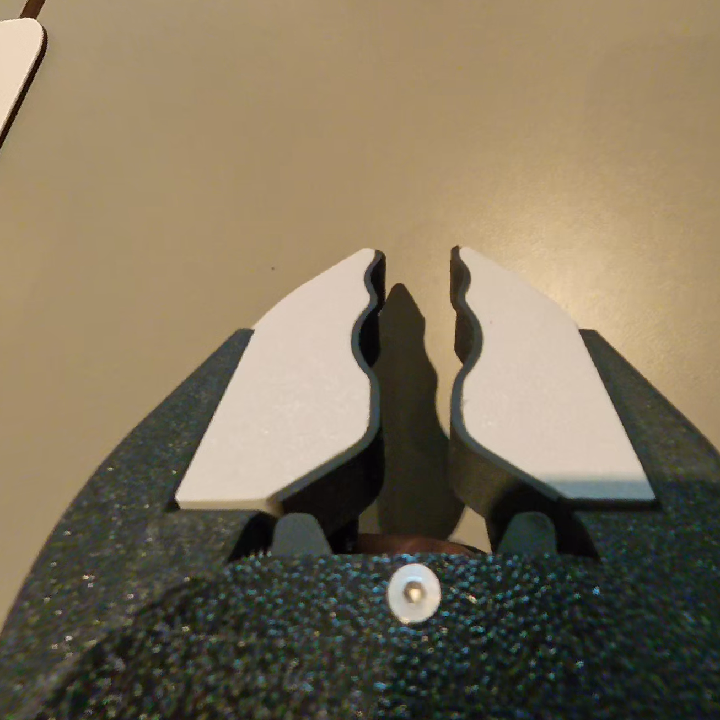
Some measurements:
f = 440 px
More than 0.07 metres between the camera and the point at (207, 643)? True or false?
false

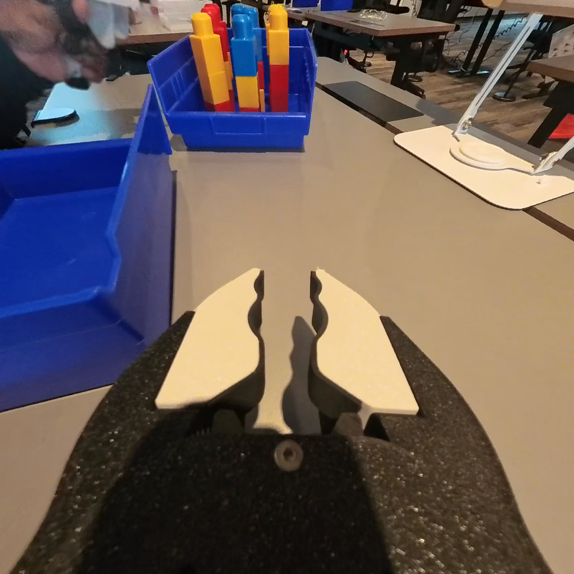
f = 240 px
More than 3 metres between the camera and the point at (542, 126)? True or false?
false

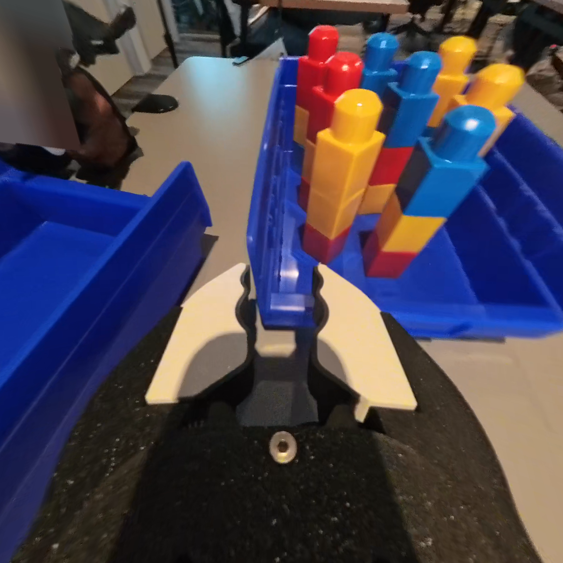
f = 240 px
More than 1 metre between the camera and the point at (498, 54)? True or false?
true

